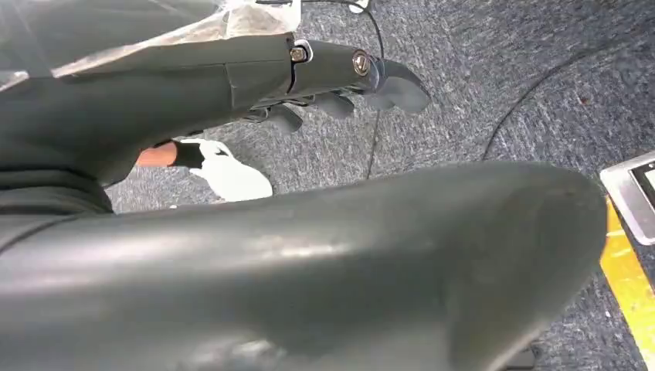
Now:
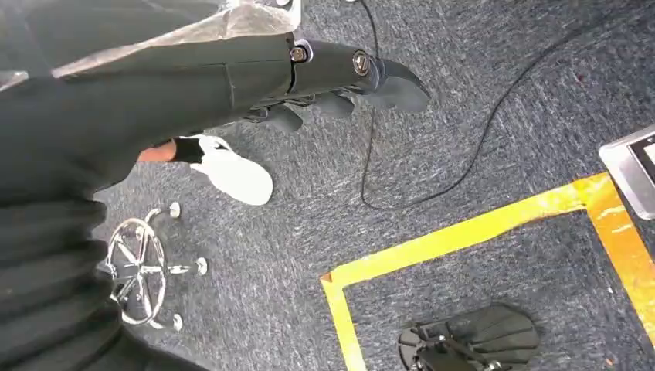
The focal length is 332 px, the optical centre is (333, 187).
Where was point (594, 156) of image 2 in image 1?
[595, 179]
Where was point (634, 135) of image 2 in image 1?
[636, 160]
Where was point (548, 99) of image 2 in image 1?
[551, 120]
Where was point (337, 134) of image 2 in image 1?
[339, 144]
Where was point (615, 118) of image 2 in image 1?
[617, 142]
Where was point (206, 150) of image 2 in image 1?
[207, 155]
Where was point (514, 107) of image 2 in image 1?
[516, 126]
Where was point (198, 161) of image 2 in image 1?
[198, 166]
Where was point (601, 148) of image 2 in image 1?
[602, 171]
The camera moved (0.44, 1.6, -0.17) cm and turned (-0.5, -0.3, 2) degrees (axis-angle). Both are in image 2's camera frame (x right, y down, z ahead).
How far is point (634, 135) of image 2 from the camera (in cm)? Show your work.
In image 1: (636, 160)
Lens distortion: small
Without the rotation = (636, 160) rotated by (0.5, 0.3, -2) degrees = (638, 146)
Parallax in y = 146 − 135 = 11 px
Pixels from centre = 146 − 187 = -41 px
Depth = (focal length × move down − pixels from centre × move ahead) / parallax = (332 × 1.6 − (-41) × (-0.17)) / 11 = (531.2 − 6.97) / 11 = 524.23 / 11 = 47.7 cm
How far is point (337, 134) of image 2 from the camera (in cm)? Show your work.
In image 1: (339, 144)
Lens distortion: small
Without the rotation = (339, 144) rotated by (0.5, 0.3, -2) degrees = (339, 141)
Parallax in y = 141 − 134 = 7 px, too small to triangulate
Depth by eye ≈ 72.8 cm
